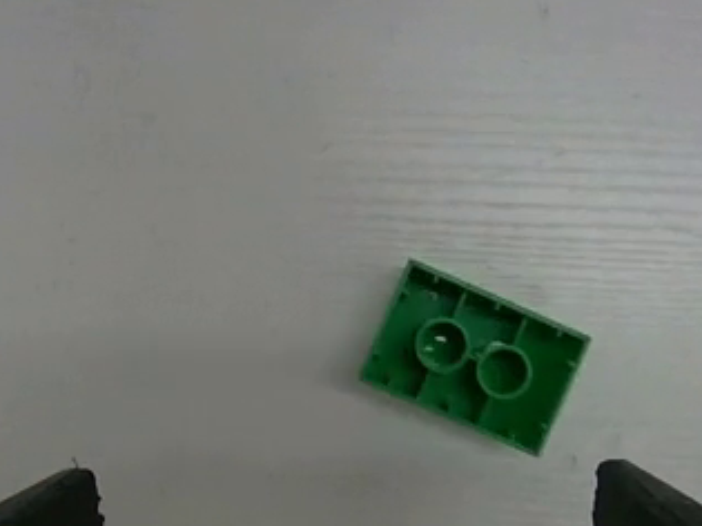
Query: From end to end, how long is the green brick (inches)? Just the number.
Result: 1.9
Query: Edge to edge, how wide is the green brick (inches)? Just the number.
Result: 1.3
